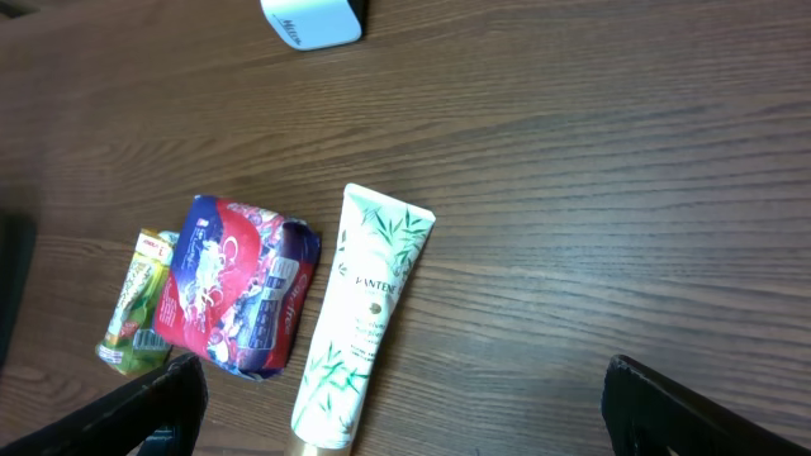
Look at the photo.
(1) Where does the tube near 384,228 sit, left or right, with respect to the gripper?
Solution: left
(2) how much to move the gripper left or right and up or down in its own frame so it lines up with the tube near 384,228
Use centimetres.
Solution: left 1.4, down 5.7
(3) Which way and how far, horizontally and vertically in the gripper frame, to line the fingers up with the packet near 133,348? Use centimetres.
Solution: left 25.0, down 18.9
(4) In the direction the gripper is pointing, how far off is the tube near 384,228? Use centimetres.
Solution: 20.4
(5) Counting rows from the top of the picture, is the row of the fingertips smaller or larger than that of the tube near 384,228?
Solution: larger
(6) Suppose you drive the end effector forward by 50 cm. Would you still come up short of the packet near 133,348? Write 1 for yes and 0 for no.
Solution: 0
